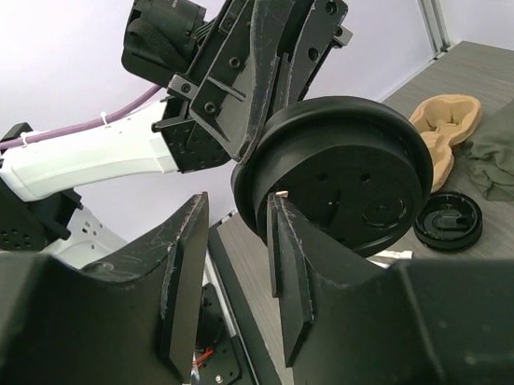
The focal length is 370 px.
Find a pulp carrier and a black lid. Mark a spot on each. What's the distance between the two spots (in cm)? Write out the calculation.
Pulp carrier: at (444, 129), depth: about 64.4 cm
Black lid: at (346, 171), depth: about 14.1 cm
Difference across the image: about 32.1 cm
Depth difference = 64.4 - 14.1 = 50.3 cm
Total distance = sqrt(difference across the image^2 + depth difference^2) = sqrt(32.1^2 + 50.3^2) = 59.7 cm
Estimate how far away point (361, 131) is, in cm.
14.0
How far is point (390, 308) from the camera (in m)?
0.037
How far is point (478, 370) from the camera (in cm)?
2.9
